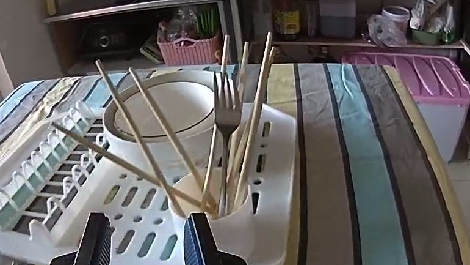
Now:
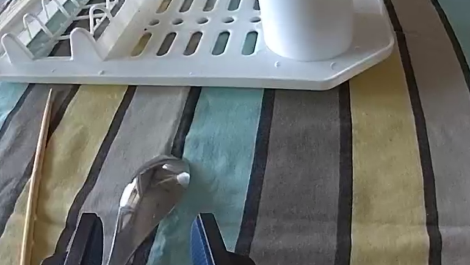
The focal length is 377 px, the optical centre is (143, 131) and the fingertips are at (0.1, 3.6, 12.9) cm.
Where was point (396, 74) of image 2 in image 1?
out of view
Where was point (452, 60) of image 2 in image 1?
[347, 261]
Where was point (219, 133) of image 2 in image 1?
out of view
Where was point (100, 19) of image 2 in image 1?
[53, 210]
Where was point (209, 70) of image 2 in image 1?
out of view
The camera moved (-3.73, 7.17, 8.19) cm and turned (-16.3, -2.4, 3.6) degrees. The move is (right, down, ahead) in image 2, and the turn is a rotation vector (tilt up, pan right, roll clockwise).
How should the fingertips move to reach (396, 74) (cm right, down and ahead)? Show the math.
In image 1: out of view, so can't triangulate
Estimated depth ≈ 21.3 cm
Right of the camera ≈ 17.3 cm
Down from the camera ≈ -3.9 cm
From the fingertips = (right, down, depth) - fingertips = (17.3, -3.9, 21.3) - (0.1, 3.6, 12.9) = (17.2, -7.5, 8.4) cm
Is that point where the fingertips would close? no
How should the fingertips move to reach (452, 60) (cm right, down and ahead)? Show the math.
In image 1: (347, 261)
Lens distortion: too large to triangulate
Estimated depth ≈ 20.2 cm
Right of the camera ≈ 22.5 cm
Down from the camera ≈ -5.1 cm
From the fingertips = (right, down, depth) - fingertips = (22.5, -5.1, 20.2) - (0.1, 3.6, 12.9) = (22.4, -8.7, 7.3) cm
Is that point where the fingertips would close? no
